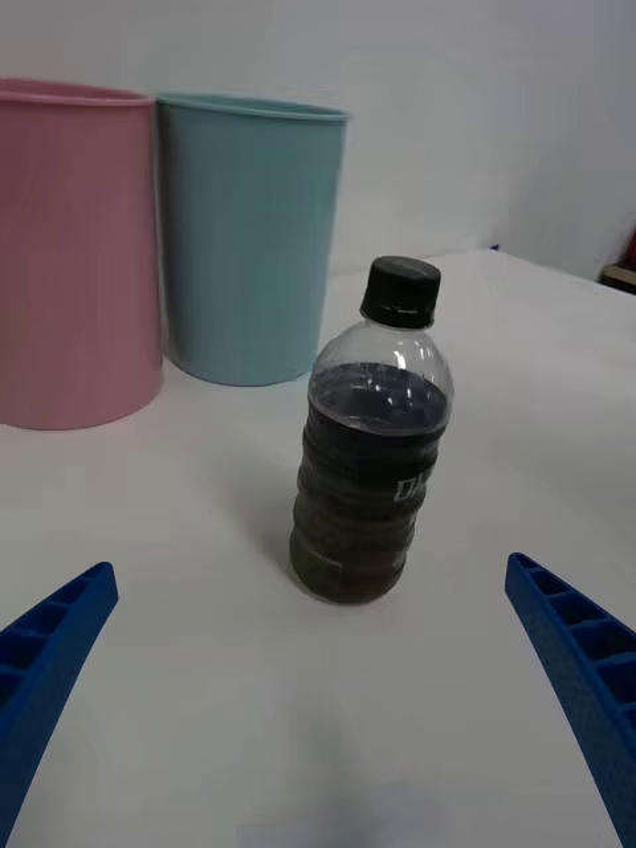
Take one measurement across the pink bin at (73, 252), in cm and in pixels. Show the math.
Actual size ≈ 26.3 cm
Edges: (81, 86), (81, 427)
Size in the image = 427 - 86 = 341 px
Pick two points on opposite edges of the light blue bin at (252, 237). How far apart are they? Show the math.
Actual size ≈ 26.6 cm
Edges: (223, 385), (253, 99)
Size in the image = √((253 - 223)² + (385 - 99)²) = 288 px
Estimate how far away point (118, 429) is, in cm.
40.7
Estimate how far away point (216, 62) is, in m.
0.497
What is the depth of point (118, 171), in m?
0.328
